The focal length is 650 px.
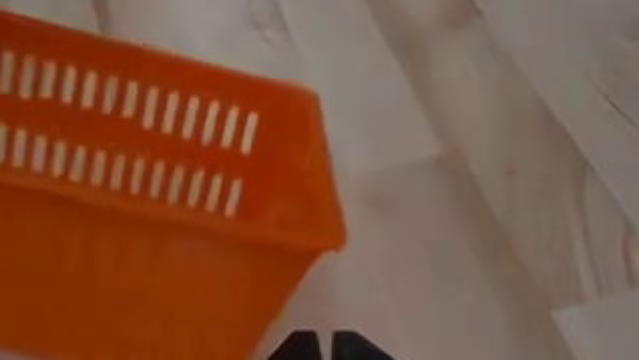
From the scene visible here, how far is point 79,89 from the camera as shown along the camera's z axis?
20.4cm

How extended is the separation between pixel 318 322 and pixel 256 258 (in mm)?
100

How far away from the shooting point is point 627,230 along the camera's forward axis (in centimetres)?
24.9

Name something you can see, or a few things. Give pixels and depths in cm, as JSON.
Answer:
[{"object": "tilted orange perforated plastic basket", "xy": [11, 188], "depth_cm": 12.3}]

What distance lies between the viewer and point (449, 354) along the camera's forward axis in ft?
0.711

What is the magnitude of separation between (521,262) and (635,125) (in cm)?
8.9

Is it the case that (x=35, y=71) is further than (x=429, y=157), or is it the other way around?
(x=429, y=157)

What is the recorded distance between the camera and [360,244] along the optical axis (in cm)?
24.7

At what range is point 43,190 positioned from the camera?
0.405 feet

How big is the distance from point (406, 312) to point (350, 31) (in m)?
0.157

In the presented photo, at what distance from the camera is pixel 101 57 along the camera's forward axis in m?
0.200

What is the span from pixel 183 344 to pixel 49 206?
0.146 ft

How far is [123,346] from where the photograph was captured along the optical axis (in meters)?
0.146

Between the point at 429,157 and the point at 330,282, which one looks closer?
the point at 330,282

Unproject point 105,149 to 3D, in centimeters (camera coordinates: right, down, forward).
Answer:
(-7.0, -1.0, 21.0)

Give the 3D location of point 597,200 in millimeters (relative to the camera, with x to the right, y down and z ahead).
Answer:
(107, 8, 259)

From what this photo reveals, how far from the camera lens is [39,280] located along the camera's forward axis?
0.135 meters

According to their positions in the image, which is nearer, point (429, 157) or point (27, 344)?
point (27, 344)
